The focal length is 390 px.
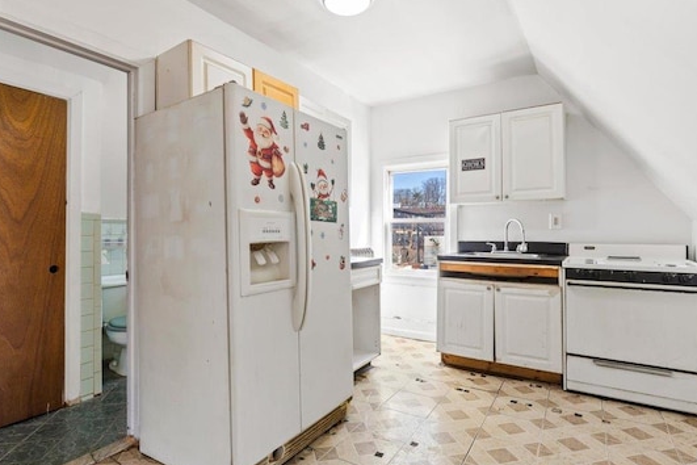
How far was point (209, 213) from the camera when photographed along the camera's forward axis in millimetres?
1681

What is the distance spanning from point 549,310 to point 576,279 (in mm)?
300

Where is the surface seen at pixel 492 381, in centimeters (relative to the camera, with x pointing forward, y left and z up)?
(301, -110, -114)

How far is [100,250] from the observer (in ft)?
9.08

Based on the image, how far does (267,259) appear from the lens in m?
1.87

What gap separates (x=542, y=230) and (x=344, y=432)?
2.52 metres

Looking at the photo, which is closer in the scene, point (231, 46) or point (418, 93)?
point (231, 46)

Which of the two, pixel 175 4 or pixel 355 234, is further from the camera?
pixel 355 234

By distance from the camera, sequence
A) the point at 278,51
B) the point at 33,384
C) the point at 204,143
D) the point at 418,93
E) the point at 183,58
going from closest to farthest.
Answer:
the point at 204,143 < the point at 183,58 < the point at 33,384 < the point at 278,51 < the point at 418,93

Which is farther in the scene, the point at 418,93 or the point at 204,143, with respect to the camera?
the point at 418,93

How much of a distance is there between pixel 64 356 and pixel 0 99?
1.68 meters

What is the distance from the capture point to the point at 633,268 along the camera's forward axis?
2.57m

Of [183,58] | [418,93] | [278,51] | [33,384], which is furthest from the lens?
[418,93]

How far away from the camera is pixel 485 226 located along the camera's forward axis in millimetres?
3833

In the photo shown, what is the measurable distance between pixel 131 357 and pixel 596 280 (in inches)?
117

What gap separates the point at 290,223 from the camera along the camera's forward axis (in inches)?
74.9

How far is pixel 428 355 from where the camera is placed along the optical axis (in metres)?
3.60

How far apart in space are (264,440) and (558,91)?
3.56 m

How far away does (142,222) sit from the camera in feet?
6.53

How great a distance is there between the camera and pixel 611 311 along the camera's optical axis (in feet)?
8.68

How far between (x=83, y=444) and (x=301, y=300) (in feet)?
4.86

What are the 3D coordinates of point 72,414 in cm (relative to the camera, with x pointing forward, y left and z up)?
(244, 177, -117)

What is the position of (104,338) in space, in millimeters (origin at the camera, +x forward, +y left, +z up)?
(3335, 2139, -924)
